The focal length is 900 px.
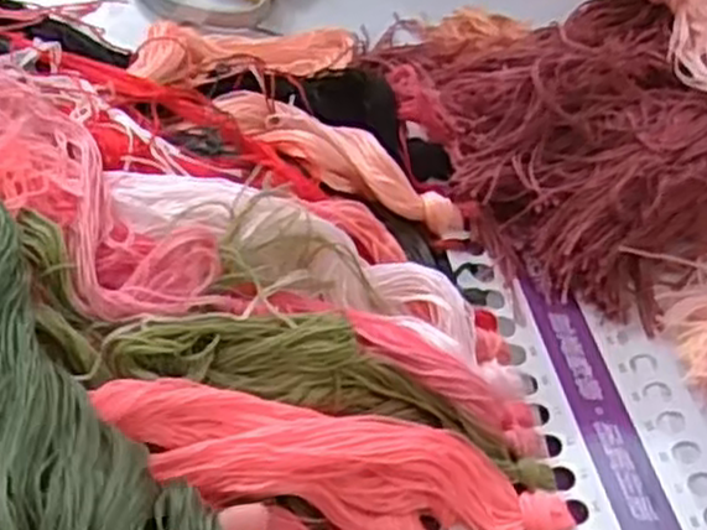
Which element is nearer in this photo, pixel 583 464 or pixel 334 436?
pixel 334 436

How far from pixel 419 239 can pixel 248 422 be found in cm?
12.1

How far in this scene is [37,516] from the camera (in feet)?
0.80

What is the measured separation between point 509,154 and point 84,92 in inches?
7.82

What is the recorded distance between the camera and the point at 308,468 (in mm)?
320

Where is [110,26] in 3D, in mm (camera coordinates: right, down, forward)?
(-133, -130, 485)

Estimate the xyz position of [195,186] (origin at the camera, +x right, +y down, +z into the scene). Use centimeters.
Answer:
(-6.7, -3.3, 37.6)

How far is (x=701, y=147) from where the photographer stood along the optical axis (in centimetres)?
40.7

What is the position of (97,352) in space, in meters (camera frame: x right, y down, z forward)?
(-0.094, 0.032, 0.324)

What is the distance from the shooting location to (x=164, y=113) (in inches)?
16.60

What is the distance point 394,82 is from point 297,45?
70 millimetres

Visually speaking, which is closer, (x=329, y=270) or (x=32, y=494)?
(x=32, y=494)

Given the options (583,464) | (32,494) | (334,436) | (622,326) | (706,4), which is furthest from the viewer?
(706,4)

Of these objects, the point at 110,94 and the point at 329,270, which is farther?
the point at 110,94

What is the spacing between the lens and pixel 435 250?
0.39 meters

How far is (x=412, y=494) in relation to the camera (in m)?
0.33

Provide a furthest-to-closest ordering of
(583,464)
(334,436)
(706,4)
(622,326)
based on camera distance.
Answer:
1. (706,4)
2. (622,326)
3. (583,464)
4. (334,436)

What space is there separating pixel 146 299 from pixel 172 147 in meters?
0.09

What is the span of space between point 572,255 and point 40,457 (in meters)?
0.24

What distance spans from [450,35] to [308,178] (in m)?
0.13

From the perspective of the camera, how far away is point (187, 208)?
1.197ft

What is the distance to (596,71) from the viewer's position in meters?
0.42

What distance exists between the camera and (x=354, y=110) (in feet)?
1.35
